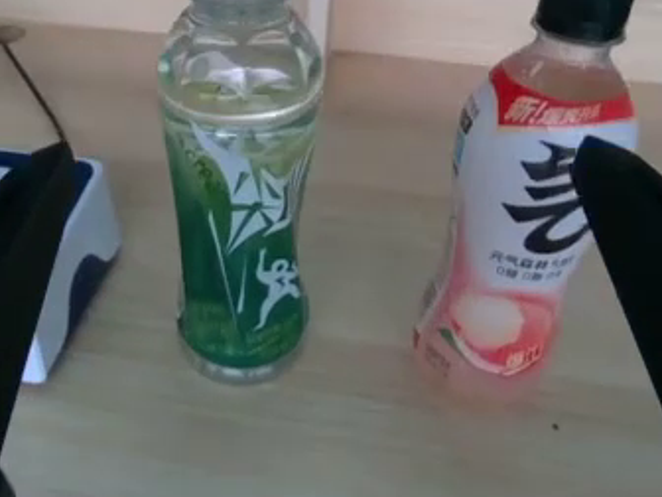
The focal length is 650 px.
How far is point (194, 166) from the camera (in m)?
0.257
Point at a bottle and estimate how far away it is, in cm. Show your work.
Pixel: (241, 62)
Opposite edges: (164, 133), (314, 133)
Size in pixels = 314 - 164 = 150 px
Real size: about 5.9 cm
Depth = focal length * real size / size in pixels = 650 * 5.9 / 150 = 25.6 cm
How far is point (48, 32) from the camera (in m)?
0.653
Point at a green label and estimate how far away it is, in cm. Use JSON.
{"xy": [237, 166], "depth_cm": 25.3}
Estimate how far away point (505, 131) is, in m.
0.234
